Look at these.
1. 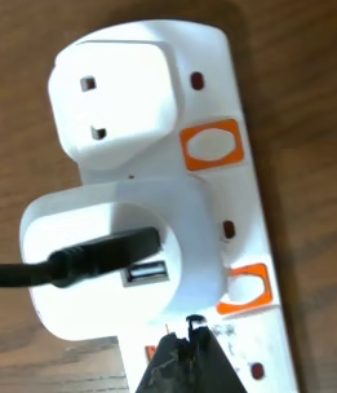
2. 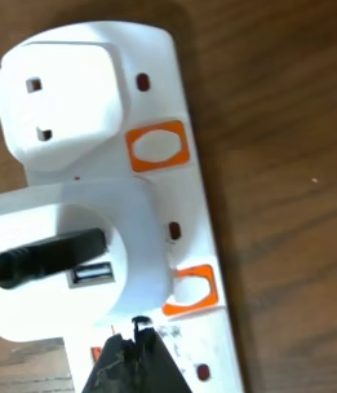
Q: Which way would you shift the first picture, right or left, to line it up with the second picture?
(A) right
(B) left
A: (B)
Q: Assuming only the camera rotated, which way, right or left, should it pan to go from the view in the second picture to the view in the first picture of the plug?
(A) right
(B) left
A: (B)
